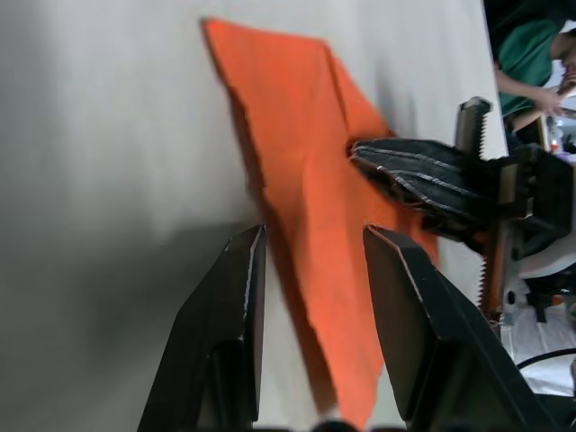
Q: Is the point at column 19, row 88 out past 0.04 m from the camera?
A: yes
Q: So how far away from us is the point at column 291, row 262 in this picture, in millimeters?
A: That's 115 mm.
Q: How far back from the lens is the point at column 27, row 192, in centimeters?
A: 6.8 cm or so.
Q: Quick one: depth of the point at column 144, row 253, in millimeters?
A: 82 mm or so.
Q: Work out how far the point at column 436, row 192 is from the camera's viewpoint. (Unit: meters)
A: Looks like 0.156 m.
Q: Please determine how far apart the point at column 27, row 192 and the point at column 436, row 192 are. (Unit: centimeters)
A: About 14.5 cm, straight-line.
